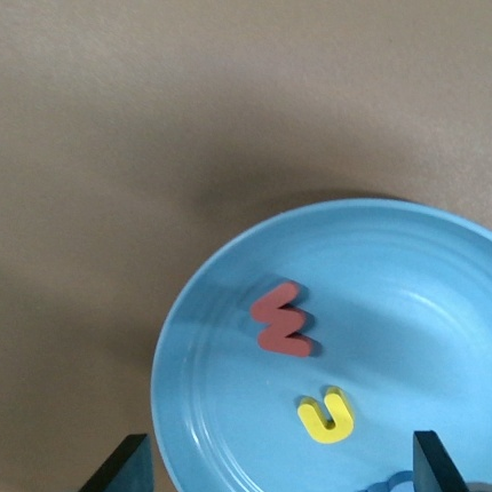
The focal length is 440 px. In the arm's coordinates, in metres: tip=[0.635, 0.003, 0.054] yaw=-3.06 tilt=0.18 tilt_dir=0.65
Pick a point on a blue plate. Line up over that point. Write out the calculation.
Blue plate: pixel (443, 332)
Going straight down, the gripper lands at: (305, 376)
Offset right in the picture ≈ 0.063 m
Offset up in the picture ≈ 0.025 m
Picture right, in the arm's axes = (cos(yaw), sin(yaw)) = (cos(-3.06), sin(-3.06)) = (-0.997, -0.082)
Picture up, in the arm's axes = (-sin(yaw), cos(yaw)) = (0.082, -0.997)
Move = offset right × picture right + offset up × picture up = 0.063 × (-0.997, -0.082) + 0.025 × (0.082, -0.997) = (-0.061, -0.030) m
New position = tip + move = (0.635, 0.003) + (-0.061, -0.030) = (0.574, -0.027) m
Distance to move = √((-0.061)² + (-0.030)²) = 0.068 m
Lined up already (within 0.02 m)? 0.068 ≥ 0.02, so no
